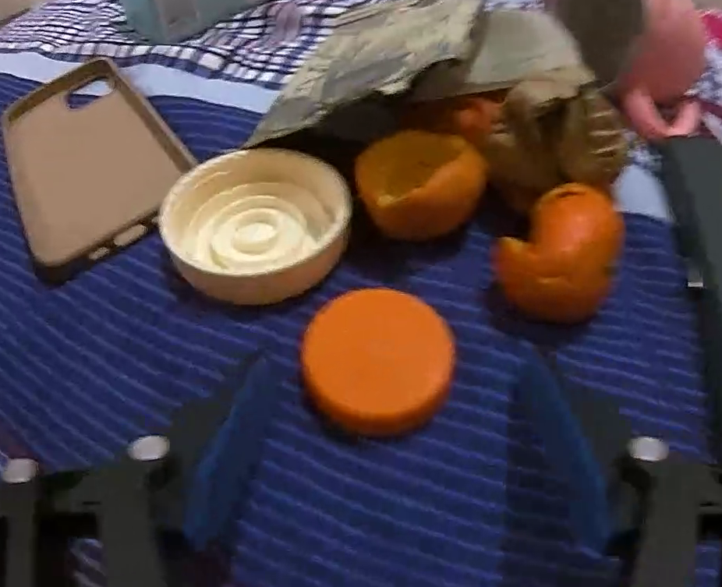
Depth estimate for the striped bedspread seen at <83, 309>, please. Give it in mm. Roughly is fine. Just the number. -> 140
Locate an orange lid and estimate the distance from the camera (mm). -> <377, 359>, 121 mm
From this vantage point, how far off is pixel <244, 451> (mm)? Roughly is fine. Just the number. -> 97
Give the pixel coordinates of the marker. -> Marker not visible.
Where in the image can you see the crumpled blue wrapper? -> Not in the image.
